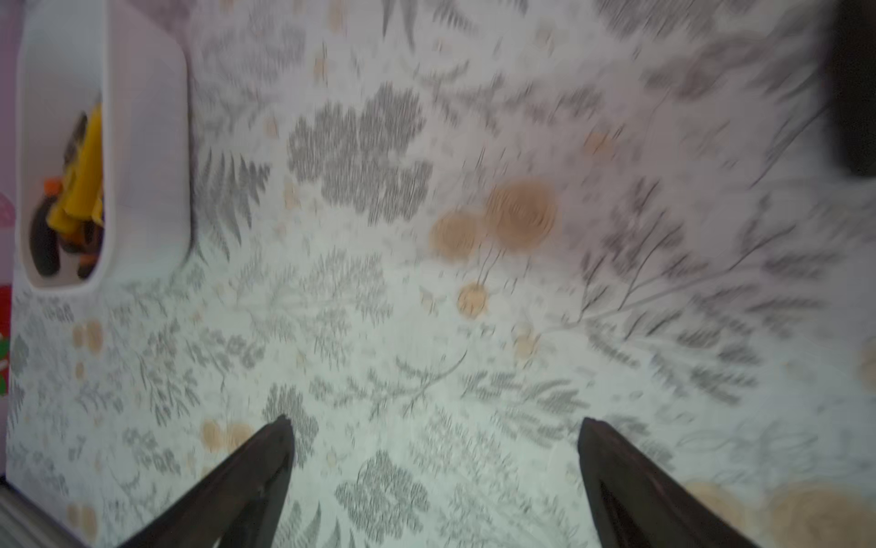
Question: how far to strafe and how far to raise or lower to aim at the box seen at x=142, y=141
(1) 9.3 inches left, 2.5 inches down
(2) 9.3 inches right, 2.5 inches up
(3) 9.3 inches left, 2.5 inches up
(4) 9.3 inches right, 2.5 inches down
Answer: 3

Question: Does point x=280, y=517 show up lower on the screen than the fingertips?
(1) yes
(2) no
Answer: 1

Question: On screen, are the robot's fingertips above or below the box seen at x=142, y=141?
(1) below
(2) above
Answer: 1

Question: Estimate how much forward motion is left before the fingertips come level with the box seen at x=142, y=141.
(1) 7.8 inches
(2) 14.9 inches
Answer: 1

